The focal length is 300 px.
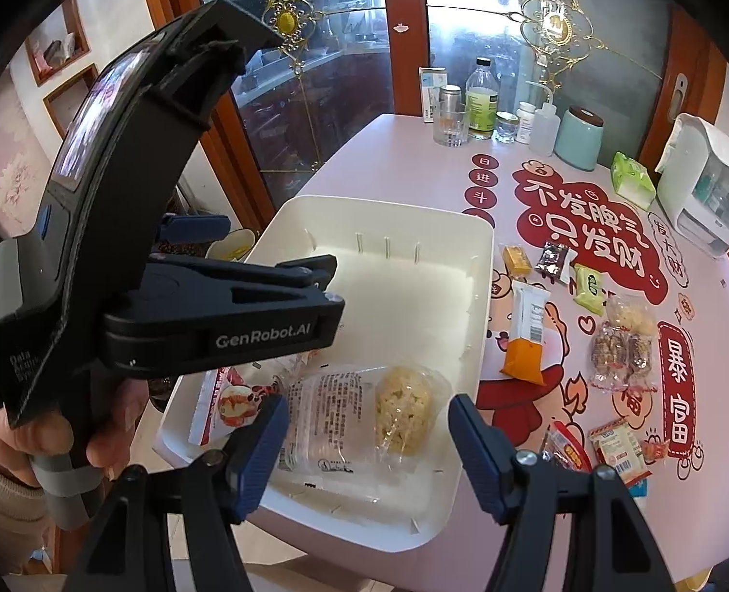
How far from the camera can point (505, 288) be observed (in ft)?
1.116

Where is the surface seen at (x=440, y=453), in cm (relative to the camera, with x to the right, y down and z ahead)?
(7.1, 14.5, 24.0)

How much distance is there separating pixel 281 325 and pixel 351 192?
433 mm

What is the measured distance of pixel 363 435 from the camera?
22.1 cm

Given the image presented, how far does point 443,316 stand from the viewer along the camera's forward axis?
325 mm

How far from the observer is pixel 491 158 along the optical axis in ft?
1.709

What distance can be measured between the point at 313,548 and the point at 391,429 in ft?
0.478

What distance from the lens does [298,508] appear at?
0.185 metres

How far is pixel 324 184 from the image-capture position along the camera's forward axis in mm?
509

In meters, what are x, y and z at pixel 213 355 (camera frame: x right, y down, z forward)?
(-0.043, 0.016, 0.076)

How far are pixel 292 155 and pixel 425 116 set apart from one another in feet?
1.841

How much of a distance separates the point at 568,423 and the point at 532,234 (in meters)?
0.278

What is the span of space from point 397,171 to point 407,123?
250 millimetres

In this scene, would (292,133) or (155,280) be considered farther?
(292,133)

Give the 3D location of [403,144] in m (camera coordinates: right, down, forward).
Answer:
(0.081, -0.325, 0.572)

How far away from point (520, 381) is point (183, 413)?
33.7 cm

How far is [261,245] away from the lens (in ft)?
1.019

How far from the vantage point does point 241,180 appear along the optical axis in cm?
112.1

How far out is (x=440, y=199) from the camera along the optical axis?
1.476 feet

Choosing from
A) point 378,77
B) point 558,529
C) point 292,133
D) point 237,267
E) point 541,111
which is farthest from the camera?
point 292,133

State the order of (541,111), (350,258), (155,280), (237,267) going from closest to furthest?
(155,280) < (237,267) < (350,258) < (541,111)

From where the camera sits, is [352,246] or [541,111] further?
[541,111]

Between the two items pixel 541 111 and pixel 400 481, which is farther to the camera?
pixel 541 111
